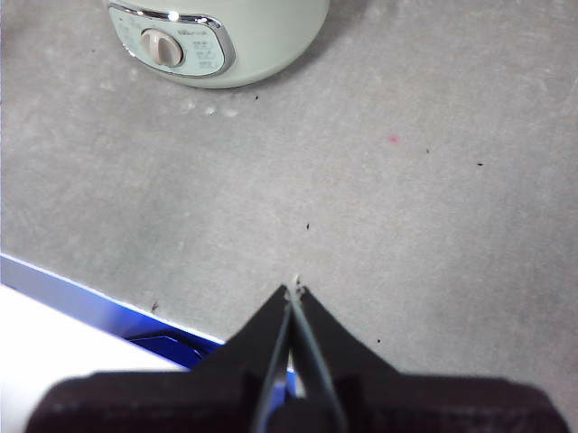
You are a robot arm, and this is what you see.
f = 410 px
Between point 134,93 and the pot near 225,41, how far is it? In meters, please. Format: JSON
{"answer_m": 0.152}

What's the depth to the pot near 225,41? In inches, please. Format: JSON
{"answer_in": 14.7}

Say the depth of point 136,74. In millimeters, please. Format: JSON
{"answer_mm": 474}

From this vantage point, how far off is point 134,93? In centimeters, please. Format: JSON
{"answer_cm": 46.5}

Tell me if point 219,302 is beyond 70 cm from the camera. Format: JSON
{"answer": false}

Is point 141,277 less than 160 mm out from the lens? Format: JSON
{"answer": false}

